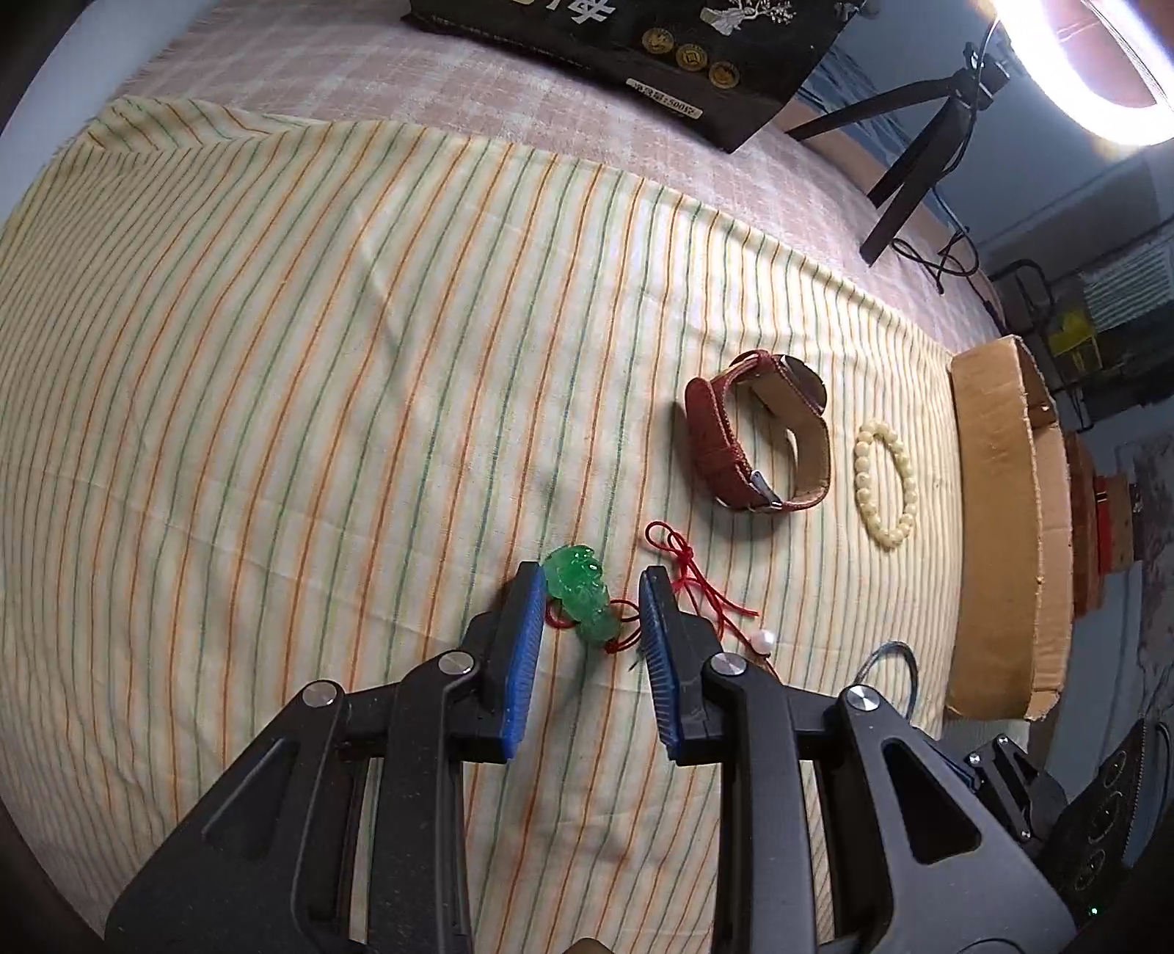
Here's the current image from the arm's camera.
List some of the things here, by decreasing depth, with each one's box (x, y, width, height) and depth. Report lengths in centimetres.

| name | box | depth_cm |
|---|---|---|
| beige bead bracelet | [853, 420, 66, 130] | 19.3 |
| brown leather watch | [685, 351, 146, 161] | 15.5 |
| red string bracelet | [546, 520, 231, 157] | 14.0 |
| green jade pendant | [542, 545, 77, 100] | 12.6 |

